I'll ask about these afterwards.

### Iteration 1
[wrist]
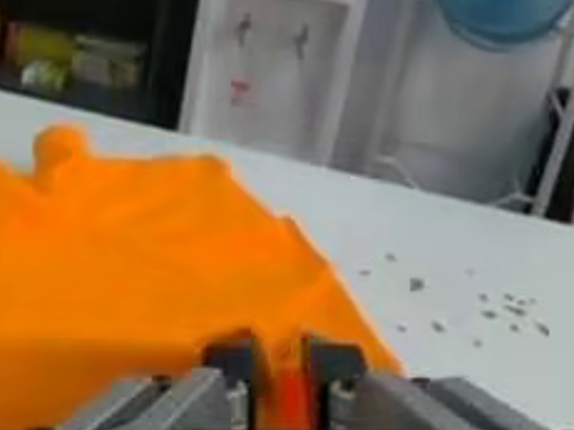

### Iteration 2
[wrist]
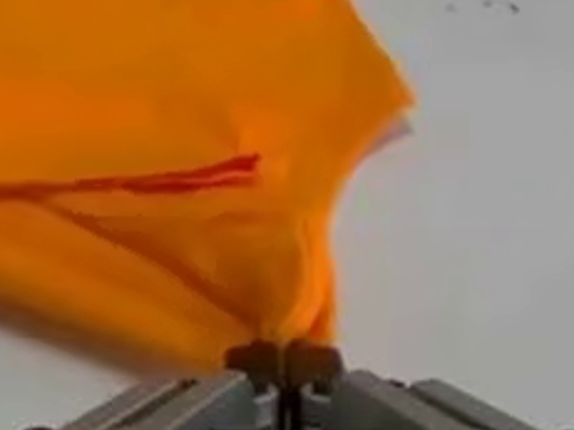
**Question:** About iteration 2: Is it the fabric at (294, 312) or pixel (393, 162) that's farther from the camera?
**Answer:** Farther: pixel (393, 162)

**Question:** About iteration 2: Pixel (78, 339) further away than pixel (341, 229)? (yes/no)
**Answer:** No

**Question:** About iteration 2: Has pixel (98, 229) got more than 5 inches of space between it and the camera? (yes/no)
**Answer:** Yes

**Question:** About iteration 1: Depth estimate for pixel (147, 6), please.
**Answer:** Looks like 70.0 inches.

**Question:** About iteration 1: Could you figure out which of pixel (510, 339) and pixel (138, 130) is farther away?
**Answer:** Pixel (138, 130), it's more distant.

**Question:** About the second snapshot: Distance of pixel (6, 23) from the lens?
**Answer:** Somewhere near 12.5 inches.

